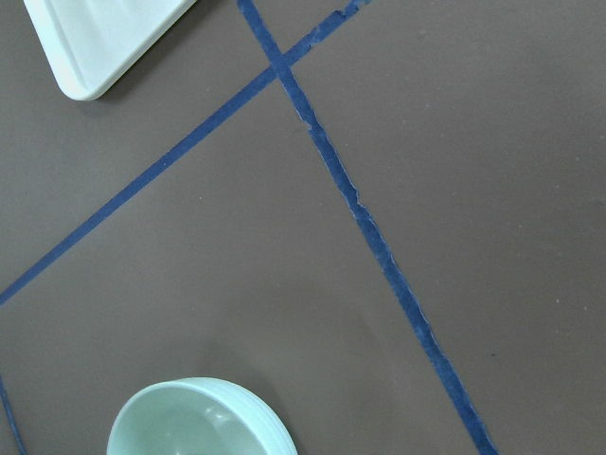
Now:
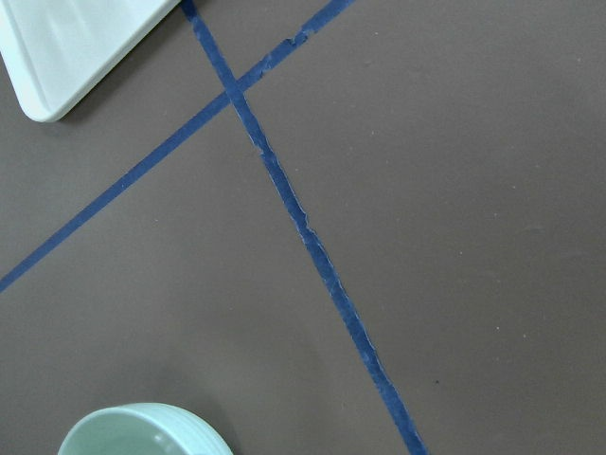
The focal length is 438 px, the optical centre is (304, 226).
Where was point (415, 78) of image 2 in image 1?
[473, 48]
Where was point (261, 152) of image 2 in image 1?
[309, 127]
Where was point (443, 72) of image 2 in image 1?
[503, 42]
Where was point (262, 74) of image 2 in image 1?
[310, 47]
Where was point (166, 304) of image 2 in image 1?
[211, 281]
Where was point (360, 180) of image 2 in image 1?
[414, 154]
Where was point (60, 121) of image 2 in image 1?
[98, 100]
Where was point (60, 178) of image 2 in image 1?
[99, 157]
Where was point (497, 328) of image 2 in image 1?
[557, 301]
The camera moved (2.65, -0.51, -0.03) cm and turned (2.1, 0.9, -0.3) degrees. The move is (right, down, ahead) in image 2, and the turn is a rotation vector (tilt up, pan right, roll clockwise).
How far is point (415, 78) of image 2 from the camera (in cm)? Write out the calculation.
Match in image 1: (473, 48)
Lens distortion: small
With the camera's turn undone = (473, 48) rotated by (-2.1, -0.9, 0.3) degrees = (464, 68)
Parallax in x = 464 - 415 = 49 px
Pixels from centre = 464 - 304 = 160 px
Depth = (focal length * move right - pixels from centre * move ahead) / parallax = (438 * 2.65 - 160 * (-0.03)) / 49 = (1160.7 - (-4.8)) / 49 = 1165.5 / 49 = 23.8 cm
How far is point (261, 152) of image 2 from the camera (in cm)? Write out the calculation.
Match in image 1: (309, 127)
Lens distortion: small
With the camera's turn undone = (309, 127) rotated by (-2.1, -0.9, 0.3) degrees = (303, 144)
Parallax in x = 303 - 261 = 42 px
Pixels from centre = 303 - 304 = -1 px
Depth = (focal length * move right - pixels from centre * move ahead) / parallax = (438 * 2.65 - (-1) * (-0.03)) / 42 = (1160.7 - 0.03) / 42 = 1160.67 / 42 = 27.6 cm
